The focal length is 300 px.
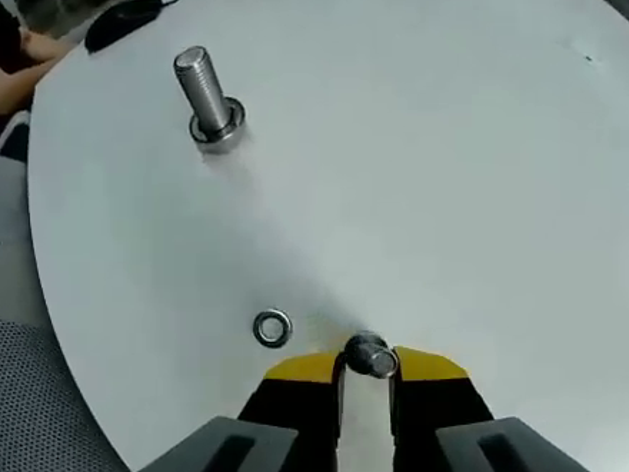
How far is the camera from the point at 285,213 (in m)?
0.16

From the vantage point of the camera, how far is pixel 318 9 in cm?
22.9

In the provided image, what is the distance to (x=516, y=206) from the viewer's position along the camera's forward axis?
0.15m

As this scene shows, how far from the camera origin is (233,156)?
0.578 feet

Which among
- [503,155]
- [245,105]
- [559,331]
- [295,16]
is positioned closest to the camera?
[559,331]

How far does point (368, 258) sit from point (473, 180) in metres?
0.08

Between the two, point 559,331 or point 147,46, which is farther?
point 147,46

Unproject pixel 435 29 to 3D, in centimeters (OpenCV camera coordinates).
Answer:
(10.6, -19.0, 21.4)

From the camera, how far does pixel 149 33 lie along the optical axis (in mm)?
241

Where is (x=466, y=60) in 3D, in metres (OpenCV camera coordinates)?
(0.124, -0.146, 0.198)

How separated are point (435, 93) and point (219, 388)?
22.9cm

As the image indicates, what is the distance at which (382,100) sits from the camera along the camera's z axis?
184 mm

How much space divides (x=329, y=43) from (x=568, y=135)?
21.2cm

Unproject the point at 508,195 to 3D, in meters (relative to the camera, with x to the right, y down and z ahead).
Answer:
(0.118, -0.024, 0.157)

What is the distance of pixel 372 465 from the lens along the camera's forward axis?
11.7 centimetres

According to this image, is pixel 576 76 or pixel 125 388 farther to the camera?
pixel 576 76

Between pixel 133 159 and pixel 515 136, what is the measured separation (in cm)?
27.2

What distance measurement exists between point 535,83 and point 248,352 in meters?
0.30

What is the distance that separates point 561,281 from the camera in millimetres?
137

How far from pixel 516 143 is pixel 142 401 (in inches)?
11.37

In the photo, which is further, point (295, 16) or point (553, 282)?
point (295, 16)

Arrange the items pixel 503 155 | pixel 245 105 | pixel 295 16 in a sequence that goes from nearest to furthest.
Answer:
pixel 503 155 < pixel 245 105 < pixel 295 16

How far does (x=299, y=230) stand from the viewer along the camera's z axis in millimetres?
158
